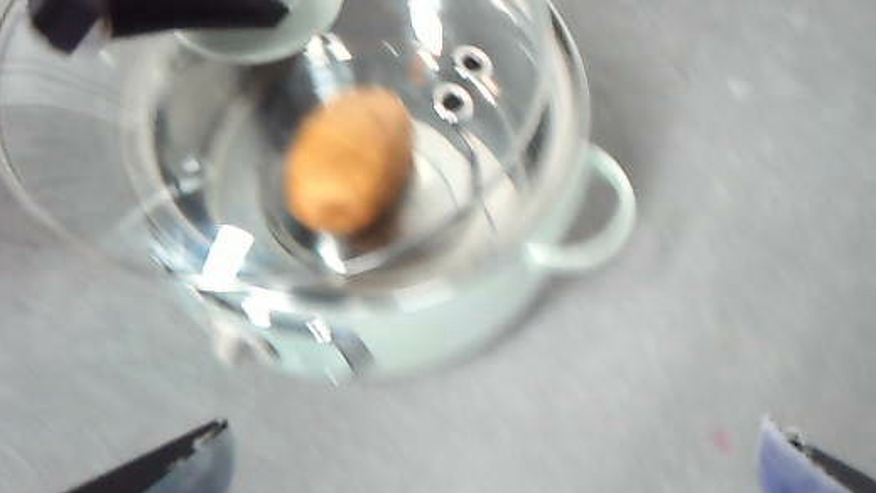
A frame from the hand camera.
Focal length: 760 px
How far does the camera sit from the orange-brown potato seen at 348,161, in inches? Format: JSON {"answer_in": 16.1}
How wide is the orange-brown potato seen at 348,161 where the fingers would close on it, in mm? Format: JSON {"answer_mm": 67}
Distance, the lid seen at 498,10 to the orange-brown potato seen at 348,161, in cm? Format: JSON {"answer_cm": 12.1}
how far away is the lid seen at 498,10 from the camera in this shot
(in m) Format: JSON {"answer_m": 0.429}
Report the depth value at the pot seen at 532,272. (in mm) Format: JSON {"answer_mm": 412}
